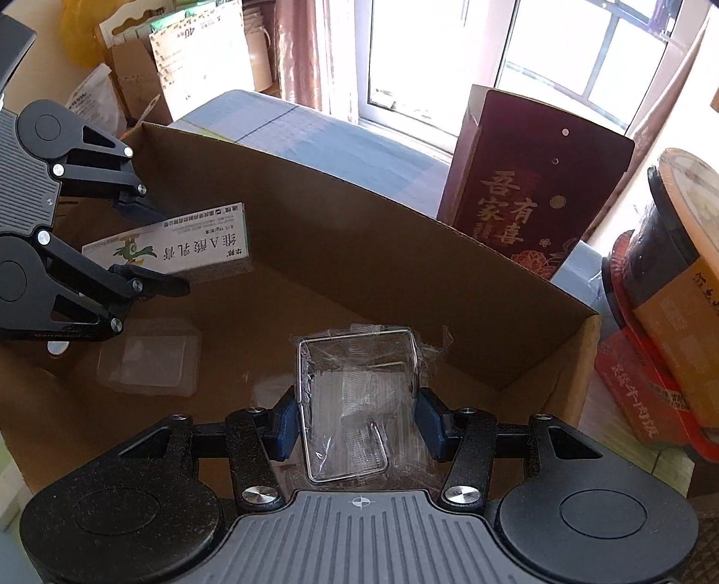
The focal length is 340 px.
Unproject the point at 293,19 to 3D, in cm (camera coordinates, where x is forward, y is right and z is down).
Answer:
(97.0, -24.4, -102.0)

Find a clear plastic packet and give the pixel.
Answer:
(357, 400)

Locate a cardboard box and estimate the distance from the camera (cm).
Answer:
(362, 252), 19.5 cm

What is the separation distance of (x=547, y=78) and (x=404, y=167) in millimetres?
1098

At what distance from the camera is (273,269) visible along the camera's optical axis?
27.7 centimetres

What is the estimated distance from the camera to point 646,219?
0.466 ft

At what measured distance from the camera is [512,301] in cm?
15.2

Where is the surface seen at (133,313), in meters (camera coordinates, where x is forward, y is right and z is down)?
(0.252, -0.195, 0.016)

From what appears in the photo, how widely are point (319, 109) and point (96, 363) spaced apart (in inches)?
53.02

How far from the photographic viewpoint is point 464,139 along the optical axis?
20.2 centimetres

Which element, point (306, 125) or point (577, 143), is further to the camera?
point (306, 125)

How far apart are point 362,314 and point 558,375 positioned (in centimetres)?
15.0

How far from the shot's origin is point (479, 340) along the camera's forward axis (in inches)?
7.60

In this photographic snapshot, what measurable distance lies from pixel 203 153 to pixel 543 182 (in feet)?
0.72

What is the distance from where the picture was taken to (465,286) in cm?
16.6

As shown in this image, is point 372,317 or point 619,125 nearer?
point 372,317

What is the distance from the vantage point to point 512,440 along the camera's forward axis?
81 mm

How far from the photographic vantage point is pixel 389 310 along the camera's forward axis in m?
0.23

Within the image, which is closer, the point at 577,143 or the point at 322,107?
the point at 577,143
